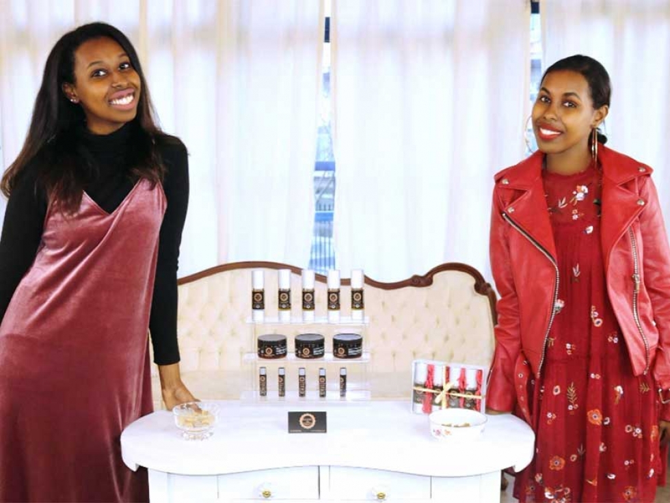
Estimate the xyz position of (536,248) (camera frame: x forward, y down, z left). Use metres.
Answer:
(2.09, -0.01, -0.58)

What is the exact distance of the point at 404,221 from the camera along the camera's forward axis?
405 cm

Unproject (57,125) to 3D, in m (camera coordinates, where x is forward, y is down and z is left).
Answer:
(2.00, -0.35, 0.76)

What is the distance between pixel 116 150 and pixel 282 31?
7.20 ft

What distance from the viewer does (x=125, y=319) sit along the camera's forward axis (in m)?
1.95

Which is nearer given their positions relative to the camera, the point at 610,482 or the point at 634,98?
the point at 610,482

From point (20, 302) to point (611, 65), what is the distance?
3.27m

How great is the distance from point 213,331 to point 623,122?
247 centimetres

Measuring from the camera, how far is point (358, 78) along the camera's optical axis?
13.1ft

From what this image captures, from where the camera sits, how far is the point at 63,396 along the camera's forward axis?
195cm

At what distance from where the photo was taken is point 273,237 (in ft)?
13.5

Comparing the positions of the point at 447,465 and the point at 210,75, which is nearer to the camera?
the point at 447,465

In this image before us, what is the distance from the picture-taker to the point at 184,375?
3693mm

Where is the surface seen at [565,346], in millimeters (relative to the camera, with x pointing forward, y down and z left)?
(2111, 276, -667)

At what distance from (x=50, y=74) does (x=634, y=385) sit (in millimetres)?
1860

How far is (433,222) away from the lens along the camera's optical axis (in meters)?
4.07

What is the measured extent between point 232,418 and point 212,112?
229 cm

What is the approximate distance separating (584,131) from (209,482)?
56.8 inches

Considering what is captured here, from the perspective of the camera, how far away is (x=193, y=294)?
3.78 meters

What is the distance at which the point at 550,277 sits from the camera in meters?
2.06

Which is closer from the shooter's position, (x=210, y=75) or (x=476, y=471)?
(x=476, y=471)
